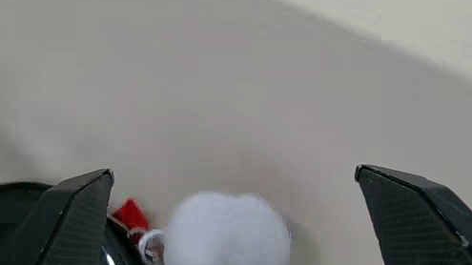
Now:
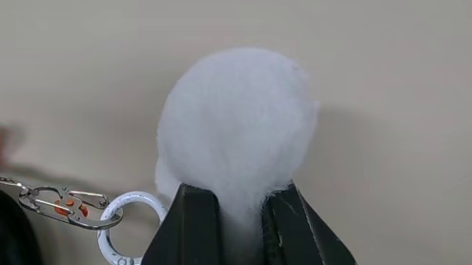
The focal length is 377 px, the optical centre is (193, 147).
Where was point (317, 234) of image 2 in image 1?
on the gripper
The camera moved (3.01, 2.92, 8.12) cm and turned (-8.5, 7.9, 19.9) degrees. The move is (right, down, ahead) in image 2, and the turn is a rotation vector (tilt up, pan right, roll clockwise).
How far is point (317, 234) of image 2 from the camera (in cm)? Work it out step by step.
Same point in image 1: it moves with the camera, so can't triangulate
Depth by eye ~ 6.7 cm
